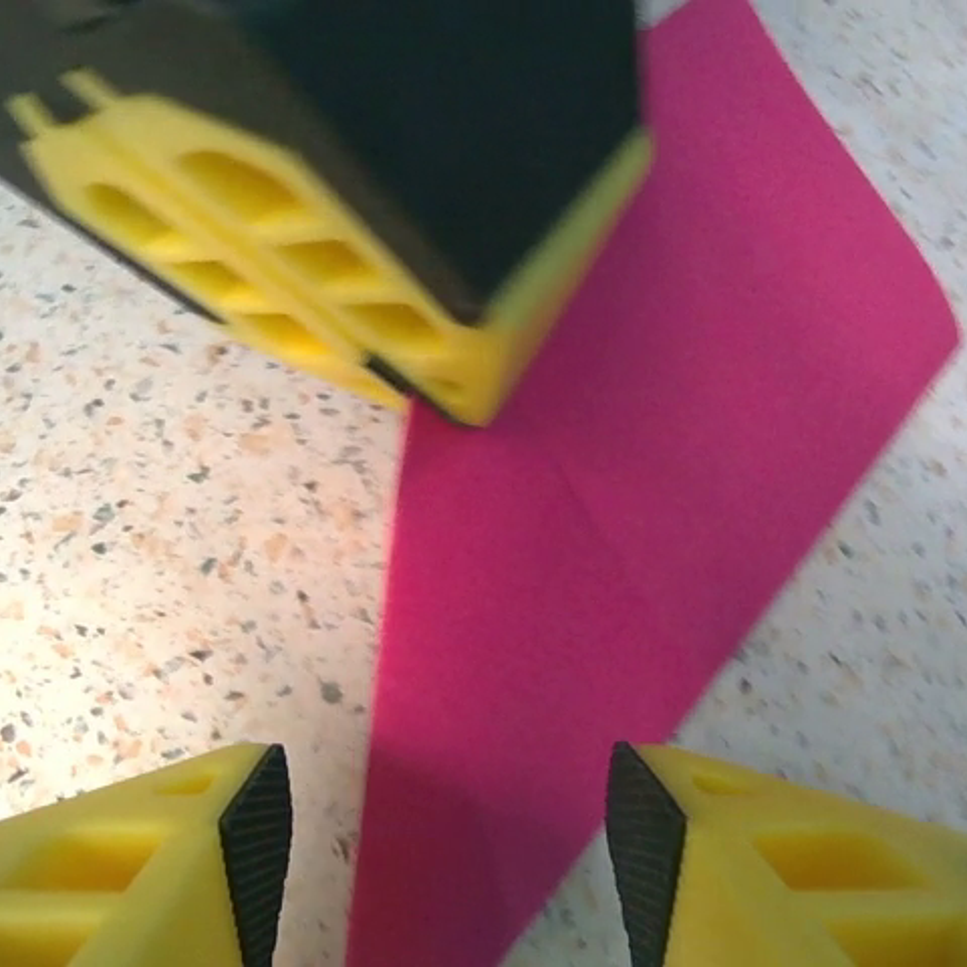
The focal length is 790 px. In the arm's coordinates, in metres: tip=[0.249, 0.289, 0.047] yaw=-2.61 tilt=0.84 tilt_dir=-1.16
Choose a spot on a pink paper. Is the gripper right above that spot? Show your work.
Pink paper: pixel (593, 544)
Where the gripper would land: (419, 789)
Gap right in the picture ≈ 0.032 m
Gap up in the picture ≈ 0.042 m
Picture right, in the arm's axes = (cos(yaw), sin(yaw)) = (cos(-2.61), sin(-2.61)) = (-0.862, -0.507)
Picture up, in the arm's axes = (-sin(yaw), cos(yaw)) = (0.507, -0.862)
Move = gap right · picture right + gap up · picture up = 0.032 · (-0.862, -0.507) + 0.042 · (0.507, -0.862) = (-0.006, -0.052) m
Goal = tip + move = (0.249, 0.289) + (-0.006, -0.052) = (0.243, 0.237) m
Distance to move = √((-0.006)² + (-0.052)²) = 0.052 m
Lined up (within 0.02 m)? 0.052 ≥ 0.02, so no
